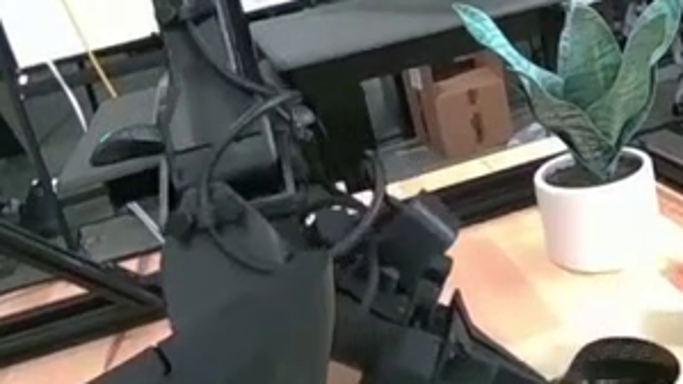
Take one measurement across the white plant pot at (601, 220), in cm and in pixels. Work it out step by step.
Real size ≈ 9.3 cm
Edge pixels: (542, 216), (658, 207)
Size in pixels = sqrt((658 - 542)^2 + (216 - 207)^2) = 116 px
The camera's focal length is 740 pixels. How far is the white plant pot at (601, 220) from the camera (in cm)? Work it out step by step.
Depth = focal length * real size / size in pixels = 740 * 9.3 / 116 = 59.3 cm
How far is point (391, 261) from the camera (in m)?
0.411
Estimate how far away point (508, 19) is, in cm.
108.9
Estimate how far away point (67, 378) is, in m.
0.598
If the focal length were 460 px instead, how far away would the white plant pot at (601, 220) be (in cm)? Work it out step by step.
Depth = focal length * real size / size in pixels = 460 * 9.3 / 116 = 36.9 cm
